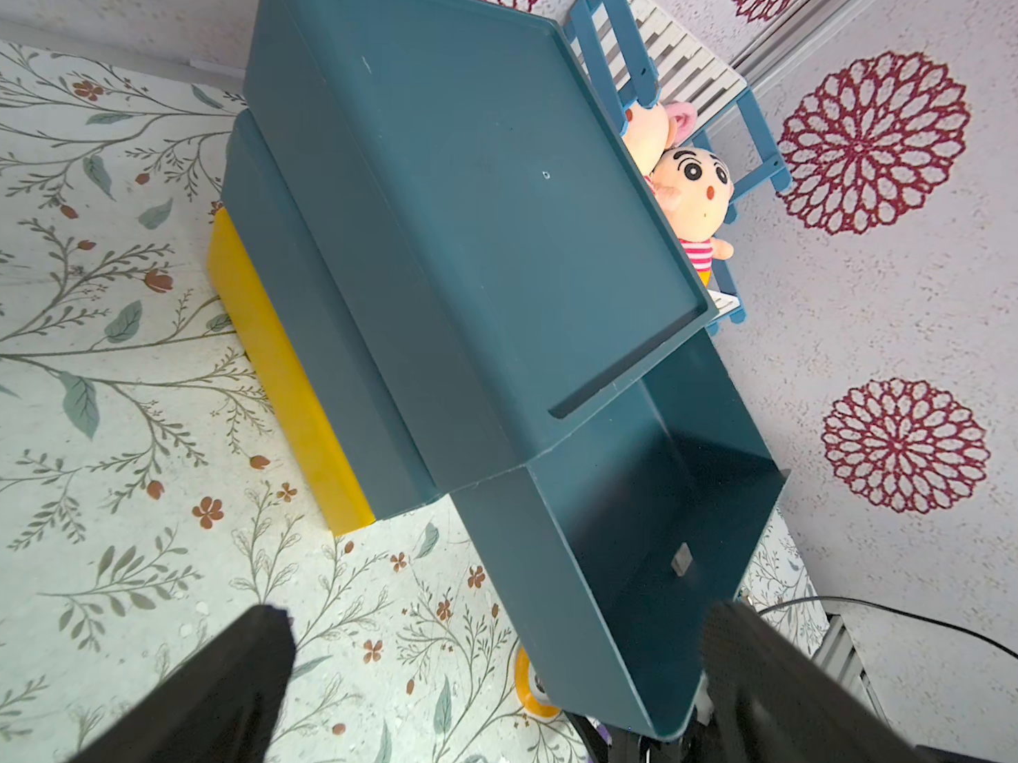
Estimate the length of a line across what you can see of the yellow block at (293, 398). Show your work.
Actual size ≈ 19.3 cm
Edge pixels: (213, 231), (355, 529)
Size in the image = √((355 − 213)² + (529 − 231)²) = 330 px
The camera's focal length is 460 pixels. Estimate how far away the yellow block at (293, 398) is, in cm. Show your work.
Depth = focal length × actual size / size in the image = 460 × 19.3 / 330 = 26.9 cm
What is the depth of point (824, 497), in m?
0.699
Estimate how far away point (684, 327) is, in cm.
24.9
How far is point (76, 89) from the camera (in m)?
0.324
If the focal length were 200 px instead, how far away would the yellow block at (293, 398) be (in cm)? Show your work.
Depth = focal length × actual size / size in the image = 200 × 19.3 / 330 = 11.7 cm
